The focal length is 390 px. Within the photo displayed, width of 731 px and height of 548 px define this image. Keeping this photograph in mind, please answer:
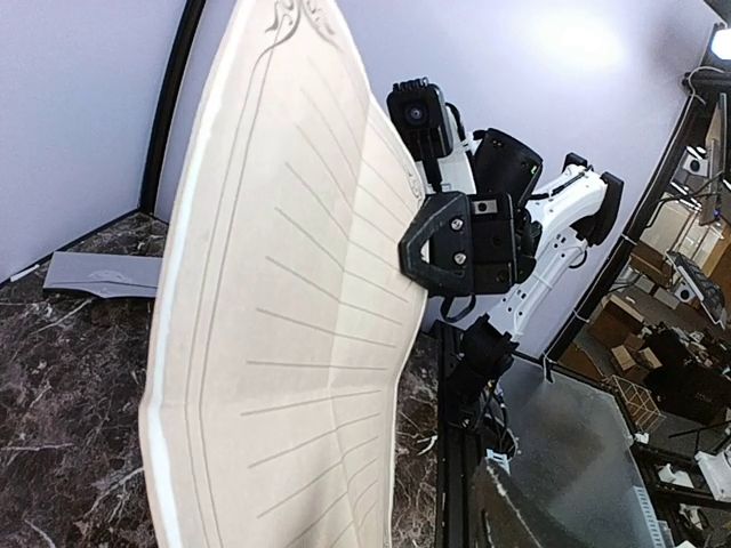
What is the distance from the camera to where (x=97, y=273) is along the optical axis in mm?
554

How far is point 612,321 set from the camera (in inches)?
122.97

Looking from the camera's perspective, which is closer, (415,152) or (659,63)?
(415,152)

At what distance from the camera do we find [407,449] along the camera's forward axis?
50.8 cm

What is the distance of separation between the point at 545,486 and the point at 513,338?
253 mm

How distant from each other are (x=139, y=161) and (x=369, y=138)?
79.3cm

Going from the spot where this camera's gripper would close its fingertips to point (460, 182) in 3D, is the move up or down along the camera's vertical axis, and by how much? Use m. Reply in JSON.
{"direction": "up", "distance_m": 0.119}

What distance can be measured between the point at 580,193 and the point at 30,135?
781 millimetres

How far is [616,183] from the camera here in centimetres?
43.8

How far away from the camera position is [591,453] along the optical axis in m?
0.61

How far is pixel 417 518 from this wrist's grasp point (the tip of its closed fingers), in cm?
40.6

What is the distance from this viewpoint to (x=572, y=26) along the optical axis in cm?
54.5

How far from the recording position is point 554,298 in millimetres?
786

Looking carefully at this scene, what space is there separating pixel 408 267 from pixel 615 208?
44.1 cm

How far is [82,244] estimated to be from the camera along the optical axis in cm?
60.6

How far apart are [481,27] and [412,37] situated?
0.418ft

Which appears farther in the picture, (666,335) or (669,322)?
(669,322)

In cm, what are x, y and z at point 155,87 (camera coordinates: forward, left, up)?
(68.2, 41.8, 39.4)

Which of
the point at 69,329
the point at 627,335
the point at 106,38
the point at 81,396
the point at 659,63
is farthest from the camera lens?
the point at 627,335

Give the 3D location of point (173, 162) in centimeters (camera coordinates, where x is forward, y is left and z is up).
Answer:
(80.1, 41.6, 25.7)

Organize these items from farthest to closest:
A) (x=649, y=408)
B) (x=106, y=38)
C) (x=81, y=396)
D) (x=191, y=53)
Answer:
(x=649, y=408)
(x=191, y=53)
(x=106, y=38)
(x=81, y=396)

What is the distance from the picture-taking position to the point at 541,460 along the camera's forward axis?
564 millimetres

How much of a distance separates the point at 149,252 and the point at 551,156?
2.568 ft

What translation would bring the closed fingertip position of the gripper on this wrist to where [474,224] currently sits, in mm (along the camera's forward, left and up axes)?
(157, -76, 88)

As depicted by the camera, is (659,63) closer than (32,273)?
No

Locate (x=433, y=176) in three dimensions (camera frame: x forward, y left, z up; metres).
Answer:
(0.258, -0.053, 0.068)

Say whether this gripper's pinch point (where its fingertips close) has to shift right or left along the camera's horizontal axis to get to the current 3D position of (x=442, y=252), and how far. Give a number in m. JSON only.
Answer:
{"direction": "right", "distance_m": 0.050}
